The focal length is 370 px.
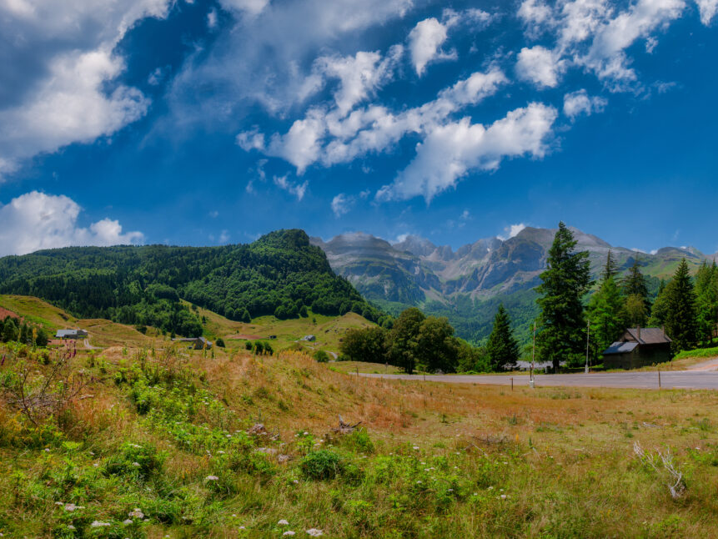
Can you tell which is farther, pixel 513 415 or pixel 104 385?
pixel 513 415

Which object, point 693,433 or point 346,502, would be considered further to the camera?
point 693,433

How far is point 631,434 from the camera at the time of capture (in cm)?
1355

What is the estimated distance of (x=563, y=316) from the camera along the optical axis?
48249 mm

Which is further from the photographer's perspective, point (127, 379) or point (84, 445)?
point (127, 379)

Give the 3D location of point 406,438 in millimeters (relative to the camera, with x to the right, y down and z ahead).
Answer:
(1450, 5133, 11193)

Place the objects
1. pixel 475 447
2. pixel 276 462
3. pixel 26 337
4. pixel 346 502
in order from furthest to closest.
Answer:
1. pixel 26 337
2. pixel 475 447
3. pixel 276 462
4. pixel 346 502

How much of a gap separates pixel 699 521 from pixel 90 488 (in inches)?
363

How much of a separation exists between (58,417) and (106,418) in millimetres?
759

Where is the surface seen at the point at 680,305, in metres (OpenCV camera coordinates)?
(55.68, 6.38, 63.94)

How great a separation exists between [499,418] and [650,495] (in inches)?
407

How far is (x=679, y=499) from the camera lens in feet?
22.4

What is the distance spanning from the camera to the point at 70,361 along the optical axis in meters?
9.74

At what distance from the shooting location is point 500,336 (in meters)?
74.7

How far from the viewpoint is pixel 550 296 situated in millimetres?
48194

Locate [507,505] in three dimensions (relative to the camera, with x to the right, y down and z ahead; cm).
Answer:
(237, 377, 589)

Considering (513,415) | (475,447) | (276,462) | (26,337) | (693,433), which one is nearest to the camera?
(276,462)

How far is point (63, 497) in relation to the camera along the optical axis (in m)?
4.62

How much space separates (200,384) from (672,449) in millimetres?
14395

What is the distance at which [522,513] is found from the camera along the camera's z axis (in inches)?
227

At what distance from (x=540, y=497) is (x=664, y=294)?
96760 millimetres

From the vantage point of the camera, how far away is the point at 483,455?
8972 mm

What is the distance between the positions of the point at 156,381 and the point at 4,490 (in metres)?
6.61
